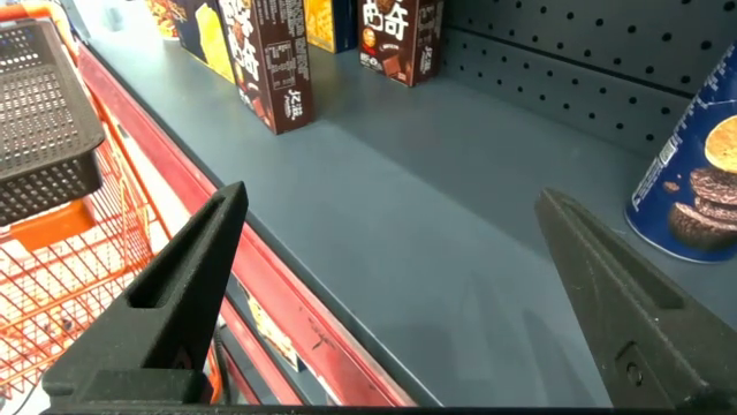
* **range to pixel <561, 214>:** 11 centimetres.
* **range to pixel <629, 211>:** 28 centimetres.
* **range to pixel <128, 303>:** 8 centimetres.
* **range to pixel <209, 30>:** 41 centimetres.
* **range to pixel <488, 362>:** 21 centimetres.
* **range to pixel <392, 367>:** 20 centimetres.
